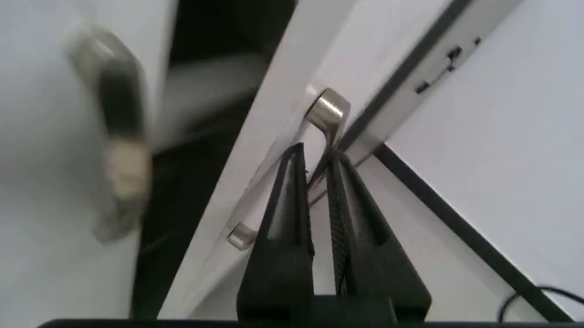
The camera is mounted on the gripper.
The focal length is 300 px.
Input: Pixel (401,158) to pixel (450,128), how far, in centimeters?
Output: 24.7 cm
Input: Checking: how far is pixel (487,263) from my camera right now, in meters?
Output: 1.237 m
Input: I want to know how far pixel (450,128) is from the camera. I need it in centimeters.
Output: 115.1 cm
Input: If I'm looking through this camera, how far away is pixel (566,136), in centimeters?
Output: 93.5 cm
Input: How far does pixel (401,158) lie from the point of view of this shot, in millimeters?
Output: 1329 mm
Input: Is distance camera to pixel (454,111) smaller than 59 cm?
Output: No
